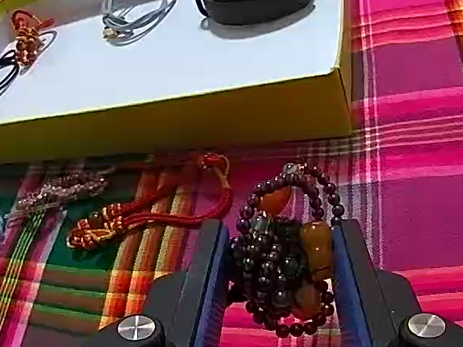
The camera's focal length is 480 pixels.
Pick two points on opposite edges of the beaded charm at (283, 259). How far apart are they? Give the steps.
True span: about 4.5 cm
Edge pixels: (276, 334), (294, 164)
Apparent span = sqrt((294 - 276)^2 + (334 - 164)^2) = 171 px
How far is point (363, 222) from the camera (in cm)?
16.2
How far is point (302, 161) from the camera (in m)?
0.188
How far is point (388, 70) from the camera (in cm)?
20.8
